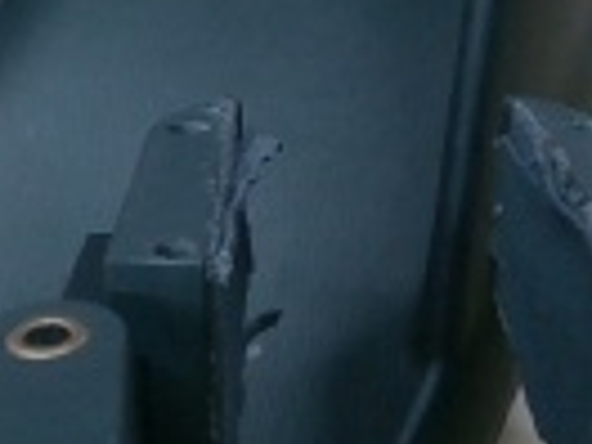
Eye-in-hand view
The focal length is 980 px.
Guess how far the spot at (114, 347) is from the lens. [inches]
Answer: about 2.8 inches
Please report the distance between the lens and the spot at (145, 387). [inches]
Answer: about 3.0 inches
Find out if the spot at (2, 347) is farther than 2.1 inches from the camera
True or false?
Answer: true
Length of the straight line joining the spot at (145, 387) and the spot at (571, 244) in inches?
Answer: about 1.4 inches
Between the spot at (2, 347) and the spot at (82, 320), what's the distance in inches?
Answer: about 0.2 inches
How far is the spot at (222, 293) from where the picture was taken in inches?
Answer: about 3.0 inches
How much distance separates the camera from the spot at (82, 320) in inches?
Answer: about 2.9 inches
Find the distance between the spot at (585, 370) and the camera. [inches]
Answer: about 3.1 inches
